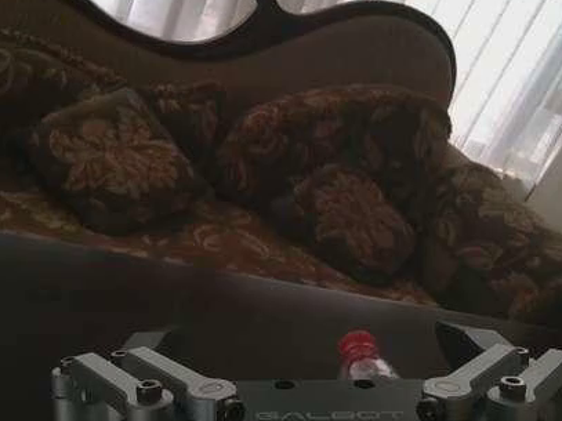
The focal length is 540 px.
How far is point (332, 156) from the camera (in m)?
1.594
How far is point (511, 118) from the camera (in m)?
2.885
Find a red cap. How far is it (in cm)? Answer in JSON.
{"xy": [356, 343], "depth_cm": 44.7}
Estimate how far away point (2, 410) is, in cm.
31.9
